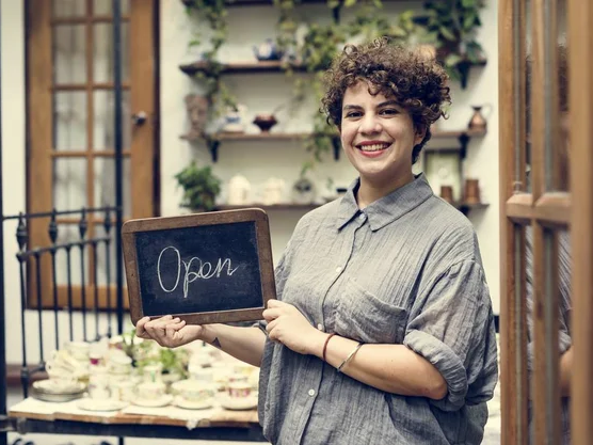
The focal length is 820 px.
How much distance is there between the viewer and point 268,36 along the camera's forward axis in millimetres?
4686

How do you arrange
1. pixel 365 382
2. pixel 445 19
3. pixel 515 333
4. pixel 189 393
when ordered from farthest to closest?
pixel 445 19, pixel 189 393, pixel 365 382, pixel 515 333

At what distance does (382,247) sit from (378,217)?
7 centimetres

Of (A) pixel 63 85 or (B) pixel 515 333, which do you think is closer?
(B) pixel 515 333

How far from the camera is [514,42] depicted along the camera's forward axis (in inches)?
45.6

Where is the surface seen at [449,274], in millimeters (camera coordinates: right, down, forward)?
(259, 89, 1391)

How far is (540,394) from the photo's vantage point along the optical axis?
0.99 meters

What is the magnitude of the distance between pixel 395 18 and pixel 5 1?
2228 millimetres

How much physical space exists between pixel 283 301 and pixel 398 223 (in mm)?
294

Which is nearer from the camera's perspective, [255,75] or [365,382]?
[365,382]

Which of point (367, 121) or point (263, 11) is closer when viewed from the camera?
point (367, 121)

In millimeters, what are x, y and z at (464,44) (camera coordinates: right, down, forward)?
(899, -953, 4395)

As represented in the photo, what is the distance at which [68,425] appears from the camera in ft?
8.07

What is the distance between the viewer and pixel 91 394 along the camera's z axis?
2594 mm

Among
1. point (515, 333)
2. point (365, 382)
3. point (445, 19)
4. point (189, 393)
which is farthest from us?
point (445, 19)

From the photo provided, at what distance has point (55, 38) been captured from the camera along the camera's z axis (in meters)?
4.76

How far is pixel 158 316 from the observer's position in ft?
5.68

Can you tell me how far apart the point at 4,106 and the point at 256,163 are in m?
1.50

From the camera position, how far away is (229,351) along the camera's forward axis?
1.76 meters

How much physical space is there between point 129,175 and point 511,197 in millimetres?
3803

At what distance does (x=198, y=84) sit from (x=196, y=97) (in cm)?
16

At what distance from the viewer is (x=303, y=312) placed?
5.12 ft

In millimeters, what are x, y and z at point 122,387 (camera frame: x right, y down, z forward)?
(-544, 515, 2552)
